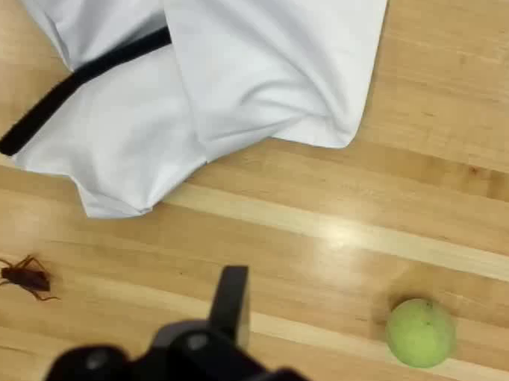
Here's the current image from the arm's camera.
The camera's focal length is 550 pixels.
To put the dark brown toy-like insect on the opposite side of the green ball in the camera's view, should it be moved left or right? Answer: right
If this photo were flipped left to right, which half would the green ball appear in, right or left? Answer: left
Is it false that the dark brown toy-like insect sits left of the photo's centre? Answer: no
